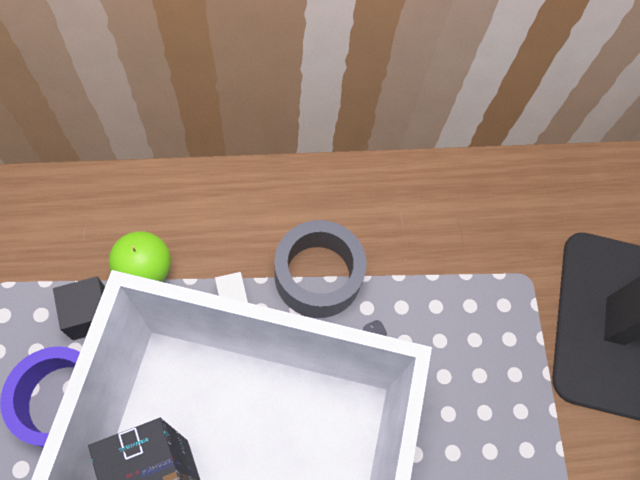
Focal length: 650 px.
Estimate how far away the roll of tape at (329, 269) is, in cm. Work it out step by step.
True span ≈ 10.3 cm
Endpoints: (275, 266), (365, 271)
Apparent span = sqrt((365 - 275)^2 + (271 - 266)^2) = 90 px
Distance = focal length * true span / apparent span = 650 * 10.3 / 90 = 74.4 cm
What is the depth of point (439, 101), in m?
1.049
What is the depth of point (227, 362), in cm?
73.3
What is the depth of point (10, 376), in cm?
66.8
